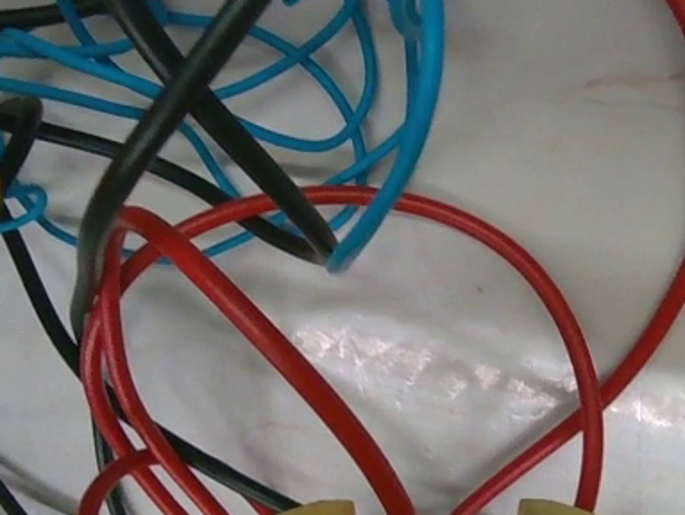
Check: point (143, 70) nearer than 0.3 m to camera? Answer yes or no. yes
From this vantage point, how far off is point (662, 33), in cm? About 9.5 cm.
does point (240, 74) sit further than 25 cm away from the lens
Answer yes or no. no
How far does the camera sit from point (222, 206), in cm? Somewhere near 11.8 cm.
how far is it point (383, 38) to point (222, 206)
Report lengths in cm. That's roughly 3.7 cm.
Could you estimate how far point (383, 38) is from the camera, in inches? It's roughly 4.4 in from the lens.
